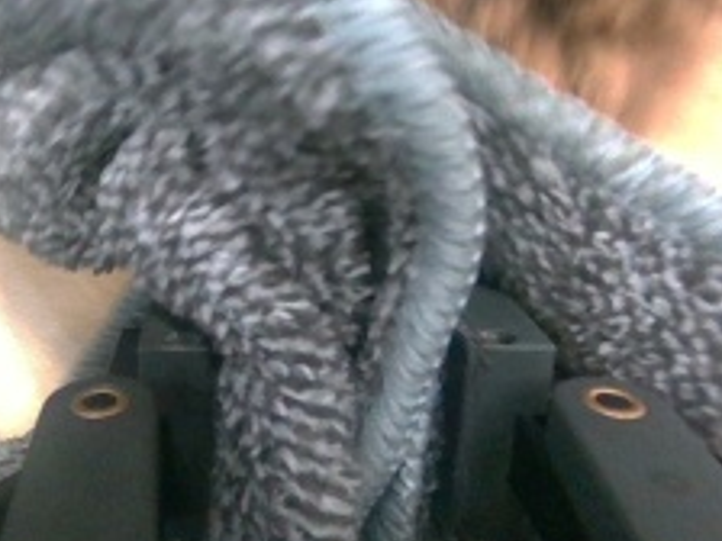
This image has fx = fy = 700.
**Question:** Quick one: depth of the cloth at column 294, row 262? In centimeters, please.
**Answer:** 8.3 cm.

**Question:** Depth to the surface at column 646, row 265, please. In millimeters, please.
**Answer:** 91 mm.

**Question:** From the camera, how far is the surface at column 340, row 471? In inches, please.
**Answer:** 3.0 in.

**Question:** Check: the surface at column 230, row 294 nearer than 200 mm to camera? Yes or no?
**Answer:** Yes.

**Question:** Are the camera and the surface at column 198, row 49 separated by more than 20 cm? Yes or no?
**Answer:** No.

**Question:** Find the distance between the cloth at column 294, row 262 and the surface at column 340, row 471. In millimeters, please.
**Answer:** 24 mm.

